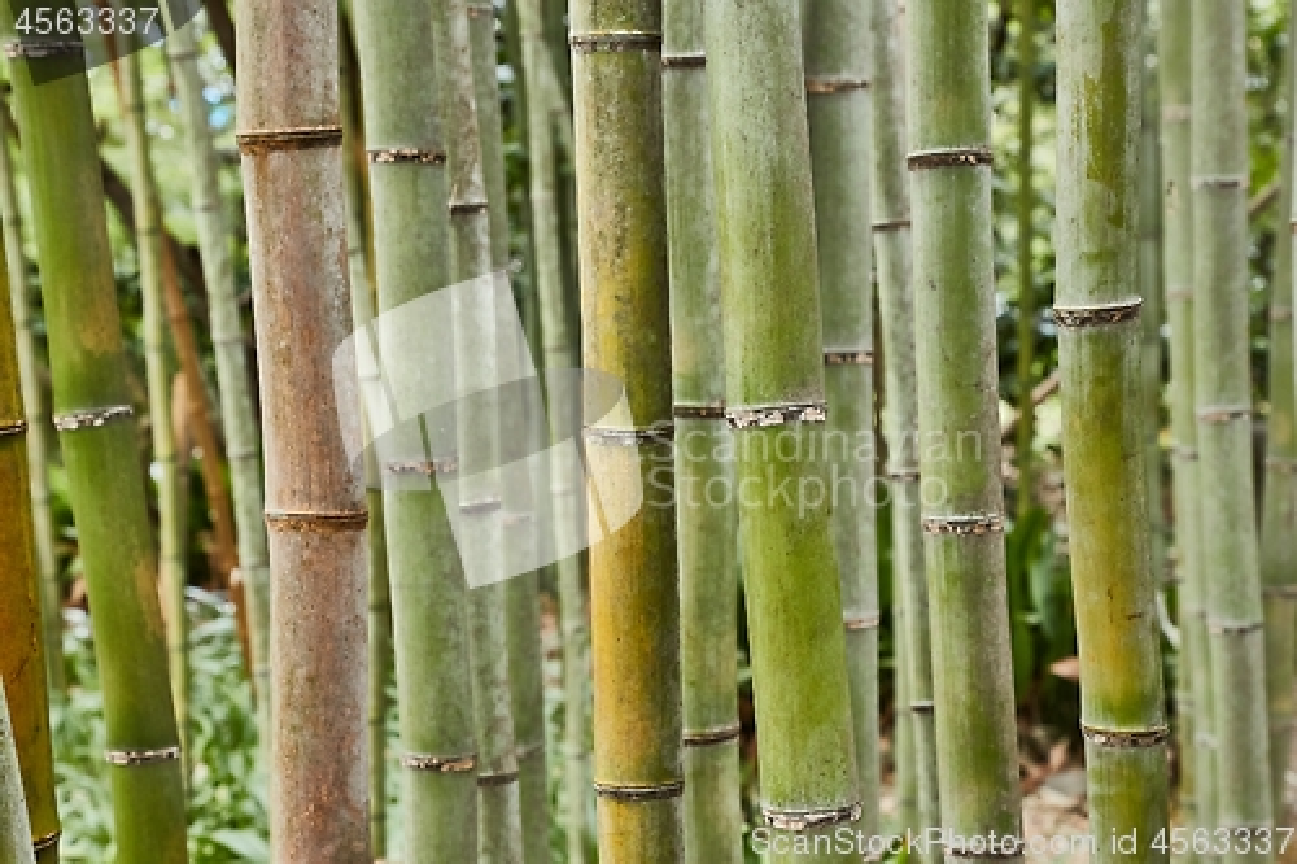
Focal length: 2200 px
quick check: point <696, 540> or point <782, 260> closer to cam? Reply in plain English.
Point <782, 260> is closest.
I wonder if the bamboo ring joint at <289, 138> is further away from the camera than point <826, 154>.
No
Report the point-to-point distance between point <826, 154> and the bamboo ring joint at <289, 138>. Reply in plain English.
Somewhere around 2.6 feet.
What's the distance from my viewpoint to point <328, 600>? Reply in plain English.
7.3 feet.
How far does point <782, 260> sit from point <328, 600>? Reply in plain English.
Straight line: 1.9 feet.
